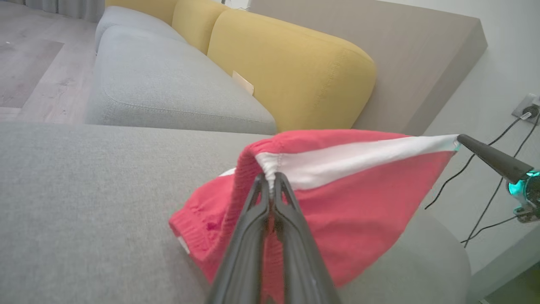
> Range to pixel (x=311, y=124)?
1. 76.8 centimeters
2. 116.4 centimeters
1.
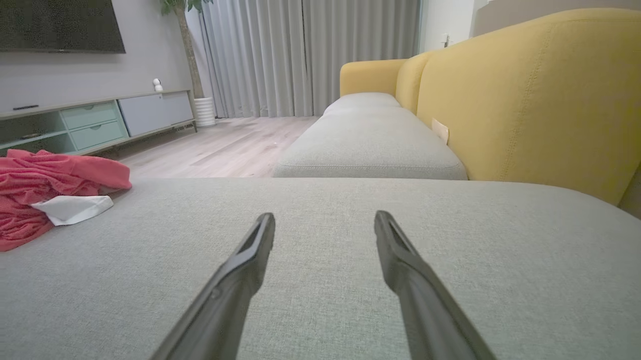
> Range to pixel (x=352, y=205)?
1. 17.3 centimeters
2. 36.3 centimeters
2.
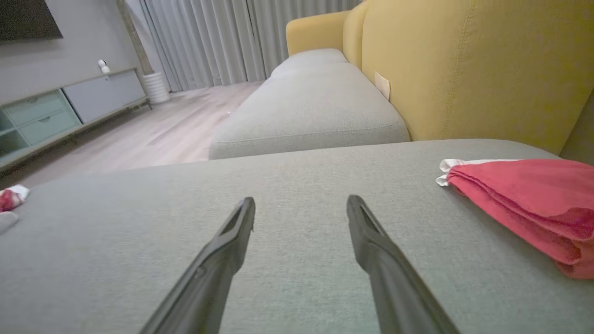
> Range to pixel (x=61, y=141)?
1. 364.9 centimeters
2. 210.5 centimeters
2.
